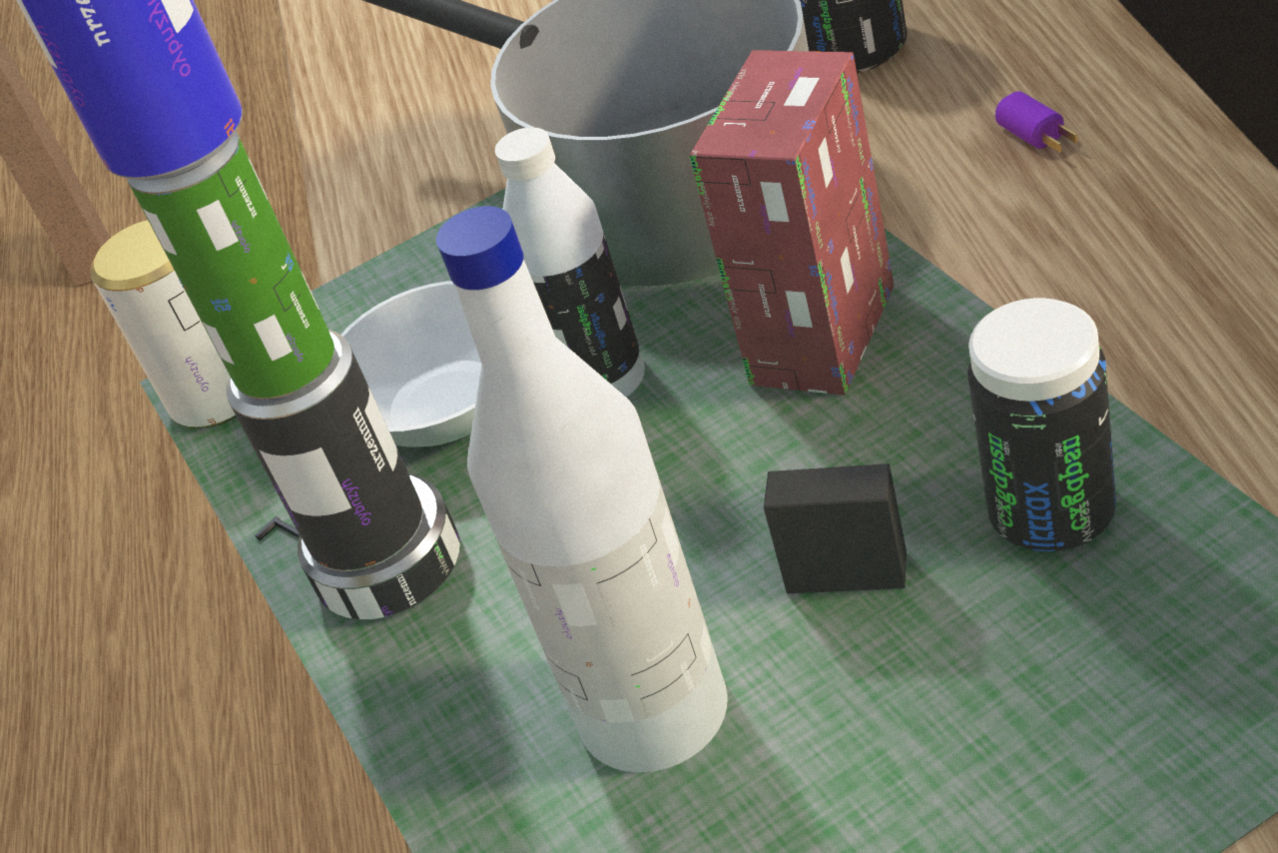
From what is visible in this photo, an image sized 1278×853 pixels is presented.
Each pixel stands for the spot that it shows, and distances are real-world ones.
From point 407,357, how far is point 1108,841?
0.533 meters

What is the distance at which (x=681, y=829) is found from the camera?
0.822 meters

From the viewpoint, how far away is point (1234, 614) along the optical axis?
0.836 m

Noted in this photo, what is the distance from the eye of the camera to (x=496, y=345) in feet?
2.284

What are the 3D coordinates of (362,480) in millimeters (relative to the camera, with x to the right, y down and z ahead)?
(-141, 28, 905)

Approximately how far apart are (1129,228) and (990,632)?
315mm

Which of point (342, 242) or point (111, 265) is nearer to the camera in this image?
point (111, 265)

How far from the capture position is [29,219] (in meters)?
2.867

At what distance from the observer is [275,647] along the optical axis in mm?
2042

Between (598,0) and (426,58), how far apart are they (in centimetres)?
25.1

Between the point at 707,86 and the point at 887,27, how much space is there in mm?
129

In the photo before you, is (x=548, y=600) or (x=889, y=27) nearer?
(x=548, y=600)

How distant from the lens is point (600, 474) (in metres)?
0.726

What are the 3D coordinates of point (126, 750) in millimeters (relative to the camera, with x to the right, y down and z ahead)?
(-572, 362, 1981)

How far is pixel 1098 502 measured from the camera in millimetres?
868

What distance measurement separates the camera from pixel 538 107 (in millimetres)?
1189

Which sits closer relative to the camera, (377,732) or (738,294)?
(377,732)
